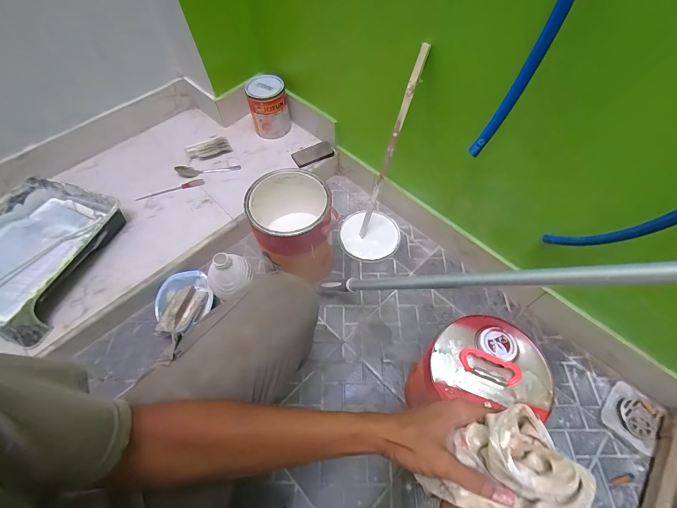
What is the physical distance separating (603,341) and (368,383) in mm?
509

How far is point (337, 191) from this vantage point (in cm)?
97.5

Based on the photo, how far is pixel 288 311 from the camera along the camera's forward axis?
15.76 inches

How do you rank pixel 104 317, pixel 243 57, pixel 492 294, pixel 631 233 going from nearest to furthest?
pixel 631 233
pixel 104 317
pixel 492 294
pixel 243 57

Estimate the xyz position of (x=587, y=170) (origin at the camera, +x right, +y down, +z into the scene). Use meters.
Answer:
(0.435, -0.145, 0.570)

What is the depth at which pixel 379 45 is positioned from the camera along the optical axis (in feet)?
2.613

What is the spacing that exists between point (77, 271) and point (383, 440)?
77.5 cm

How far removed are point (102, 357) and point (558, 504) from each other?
856 millimetres

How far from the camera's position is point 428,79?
608 mm

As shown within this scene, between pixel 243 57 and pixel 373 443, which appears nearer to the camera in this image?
pixel 373 443

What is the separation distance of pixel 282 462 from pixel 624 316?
72.5 cm

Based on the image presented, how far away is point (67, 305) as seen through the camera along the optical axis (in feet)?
2.320

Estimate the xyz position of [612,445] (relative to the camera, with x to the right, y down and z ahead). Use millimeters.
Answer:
(531, 370, 632)

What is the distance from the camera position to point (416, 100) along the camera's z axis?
647 millimetres

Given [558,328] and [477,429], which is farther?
[558,328]

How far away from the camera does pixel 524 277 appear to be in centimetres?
40.3

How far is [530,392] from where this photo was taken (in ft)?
1.533

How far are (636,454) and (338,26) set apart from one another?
41.65 inches

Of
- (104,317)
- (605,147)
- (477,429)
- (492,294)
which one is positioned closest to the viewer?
(477,429)

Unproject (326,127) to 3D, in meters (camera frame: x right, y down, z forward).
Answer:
(-0.035, -0.359, 0.926)

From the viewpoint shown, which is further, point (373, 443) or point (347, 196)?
point (347, 196)

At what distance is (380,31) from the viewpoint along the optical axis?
73.0 centimetres

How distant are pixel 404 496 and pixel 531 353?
35.1cm
